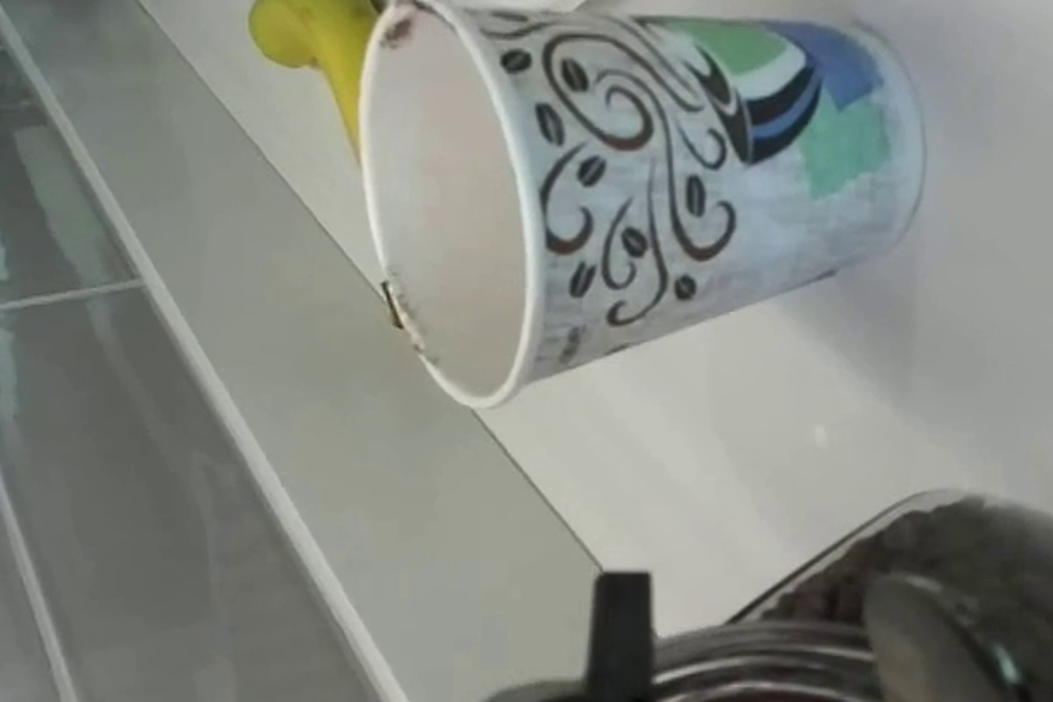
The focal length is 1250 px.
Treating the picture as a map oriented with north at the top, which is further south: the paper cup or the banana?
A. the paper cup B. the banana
A.
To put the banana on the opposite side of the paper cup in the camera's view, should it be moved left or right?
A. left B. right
B.
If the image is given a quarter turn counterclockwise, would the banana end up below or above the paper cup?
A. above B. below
B.
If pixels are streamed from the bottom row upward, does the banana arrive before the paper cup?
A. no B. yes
A.
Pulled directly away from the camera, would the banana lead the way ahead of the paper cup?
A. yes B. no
A.
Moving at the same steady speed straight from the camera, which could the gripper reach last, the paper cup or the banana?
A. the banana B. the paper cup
A.
